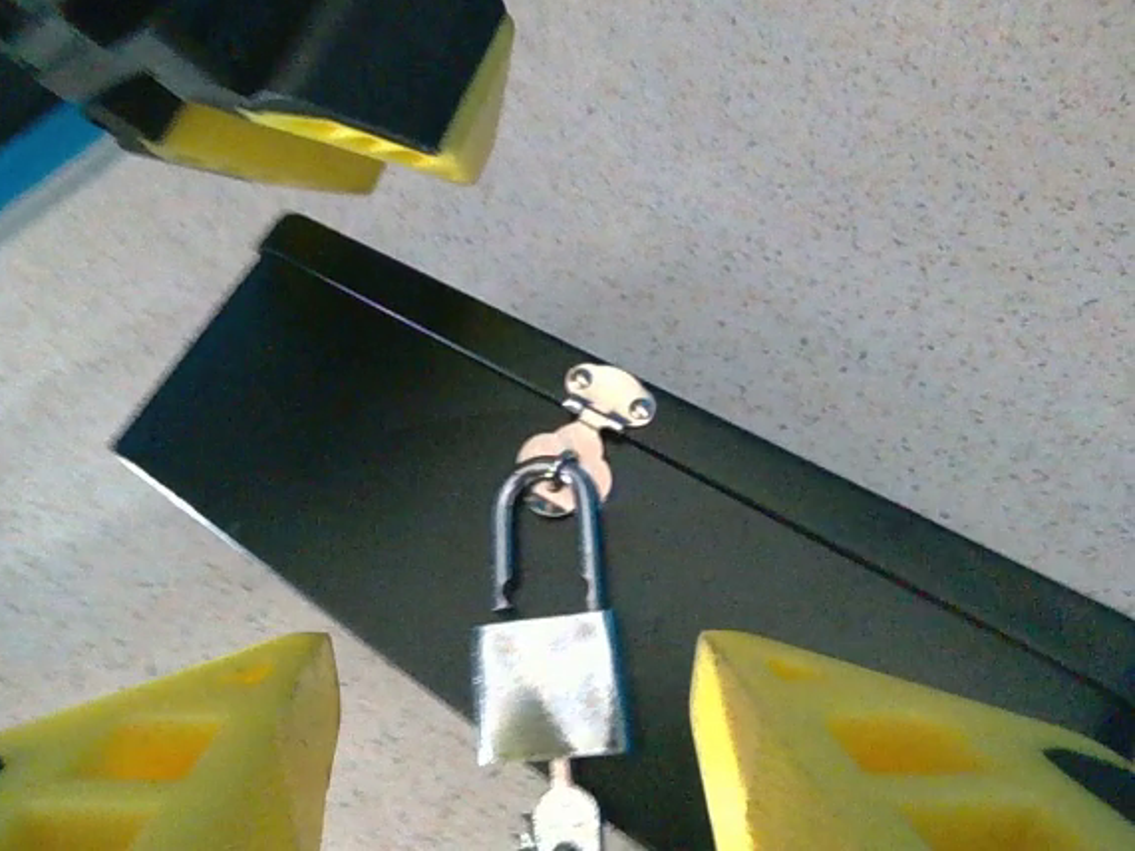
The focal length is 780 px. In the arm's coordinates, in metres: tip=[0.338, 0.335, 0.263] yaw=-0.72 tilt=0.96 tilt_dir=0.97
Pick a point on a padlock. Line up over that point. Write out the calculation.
Padlock: at (549, 686)
Going straight down, the gripper lands at: (573, 717)
Gap right in the image ≈ -0.005 m
Gap up in the image ≈ 0.005 m
Image right, in the arm's axes = (cos(yaw), sin(yaw)) = (cos(-0.72), sin(-0.72)) = (0.752, -0.659)
Image up, in the arm's axes = (-sin(yaw), cos(yaw)) = (0.659, 0.752)
Move = gap right × image right + gap up × image up = -0.005 × (0.752, -0.659) + 0.005 × (0.659, 0.752) = (0.000, 0.007) m
New position = tip + move = (0.338, 0.335) + (0.000, 0.007) = (0.338, 0.342) m
Length of the move = √(0.000² + 0.007²) = 0.007 m
Lined up already (within 0.02 m)? 0.007 < 0.02, so yes
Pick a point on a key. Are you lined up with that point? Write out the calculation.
Key: at (559, 820)
Going straight down, the gripper lands at: (573, 717)
Gap right in the image ≈ -0.005 m
Gap up in the image ≈ -0.017 m
Image right, in the arm's axes = (cos(yaw), sin(yaw)) = (cos(-0.72), sin(-0.72)) = (0.752, -0.659)
Image up, in the arm's axes = (-sin(yaw), cos(yaw)) = (0.659, 0.752)
Move = gap right × image right + gap up × image up = -0.005 × (0.752, -0.659) + (-0.017) × (0.659, 0.752) = (-0.015, -0.009) m
New position = tip + move = (0.338, 0.335) + (-0.015, -0.009) = (0.323, 0.326) m
Length of the move = √((-0.015)² + (-0.009)²) = 0.017 m
Lined up (within 0.02 m)? 0.017 < 0.02, so yes
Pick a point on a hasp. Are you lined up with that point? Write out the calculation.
Hasp: at (605, 398)
Going straight down, the gripper lands at: (573, 717)
Gap right in the image ≈ 0.010 m
Gap up in the image ≈ 0.070 m
Image right, in the arm's axes = (cos(yaw), sin(yaw)) = (cos(-0.72), sin(-0.72)) = (0.752, -0.659)
Image up, in the arm's axes = (-sin(yaw), cos(yaw)) = (0.659, 0.752)
Move = gap right × image right + gap up × image up = 0.010 × (0.752, -0.659) + 0.070 × (0.659, 0.752) = (0.054, 0.046) m
New position = tip + move = (0.338, 0.335) + (0.054, 0.046) = (0.392, 0.381) m
Length of the move = √(0.054² + 0.046²) = 0.071 m
Lined up (within 0.02 m)? 0.071 ≥ 0.02, so no
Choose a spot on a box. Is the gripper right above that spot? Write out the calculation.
Box: at (340, 476)
Going straight down, the gripper lands at: (573, 717)
Gap right in the image ≈ -0.055 m
Gap up in the image ≈ 0.057 m
Image right, in the arm's axes = (cos(yaw), sin(yaw)) = (cos(-0.72), sin(-0.72)) = (0.752, -0.659)
Image up, in the arm's axes = (-sin(yaw), cos(yaw)) = (0.659, 0.752)
Move = gap right × image right + gap up × image up = -0.055 × (0.752, -0.659) + 0.057 × (0.659, 0.752) = (-0.004, 0.079) m
New position = tip + move = (0.338, 0.335) + (-0.004, 0.079) = (0.334, 0.414) m
Length of the move = √((-0.004)² + 0.079²) = 0.079 m
Lined up (within 0.02 m)? 0.079 ≥ 0.02, so no
